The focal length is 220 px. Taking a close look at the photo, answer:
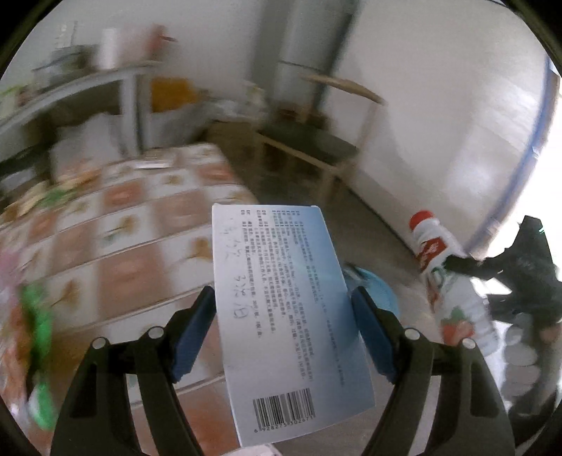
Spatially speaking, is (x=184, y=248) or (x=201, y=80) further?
(x=201, y=80)

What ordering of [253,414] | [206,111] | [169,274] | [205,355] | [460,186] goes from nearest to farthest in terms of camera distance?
[253,414] → [205,355] → [169,274] → [460,186] → [206,111]

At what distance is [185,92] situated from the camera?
1270 mm

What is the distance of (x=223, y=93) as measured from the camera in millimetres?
1693

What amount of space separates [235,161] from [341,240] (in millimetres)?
924

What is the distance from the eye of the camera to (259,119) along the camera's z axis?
4.989 ft

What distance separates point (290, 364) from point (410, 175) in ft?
4.074

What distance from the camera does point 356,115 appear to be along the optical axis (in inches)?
48.75

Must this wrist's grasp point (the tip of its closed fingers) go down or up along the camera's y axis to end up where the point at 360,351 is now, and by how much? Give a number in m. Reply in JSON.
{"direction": "down", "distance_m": 0.025}

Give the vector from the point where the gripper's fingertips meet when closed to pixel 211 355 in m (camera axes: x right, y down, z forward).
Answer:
(-0.064, 0.077, 0.042)

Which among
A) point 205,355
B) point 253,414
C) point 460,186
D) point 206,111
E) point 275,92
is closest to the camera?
point 253,414

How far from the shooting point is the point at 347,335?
0.098 m

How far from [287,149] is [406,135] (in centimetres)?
73.6

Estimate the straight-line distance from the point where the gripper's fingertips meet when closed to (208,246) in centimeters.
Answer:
16.7

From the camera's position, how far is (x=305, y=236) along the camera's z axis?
12.9cm

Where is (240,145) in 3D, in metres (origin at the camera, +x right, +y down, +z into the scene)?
(-0.293, -0.653, 1.449)

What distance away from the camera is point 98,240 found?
0.230m

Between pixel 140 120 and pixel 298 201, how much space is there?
112.0 centimetres

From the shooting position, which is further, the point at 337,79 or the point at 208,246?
the point at 337,79

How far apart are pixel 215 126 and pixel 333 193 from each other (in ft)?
2.921

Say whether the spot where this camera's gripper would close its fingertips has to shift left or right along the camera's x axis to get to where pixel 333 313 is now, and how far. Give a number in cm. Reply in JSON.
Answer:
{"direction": "right", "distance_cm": 2.7}

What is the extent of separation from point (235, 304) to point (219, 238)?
3.8 cm

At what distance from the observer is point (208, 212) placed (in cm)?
31.6

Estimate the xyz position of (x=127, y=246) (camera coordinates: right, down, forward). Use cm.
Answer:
(-20.6, 1.5, 23.7)

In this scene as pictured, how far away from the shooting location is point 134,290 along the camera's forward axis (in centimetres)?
19.8

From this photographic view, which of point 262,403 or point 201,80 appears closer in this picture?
point 262,403

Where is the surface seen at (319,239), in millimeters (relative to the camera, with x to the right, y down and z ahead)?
(24, 2, 131)
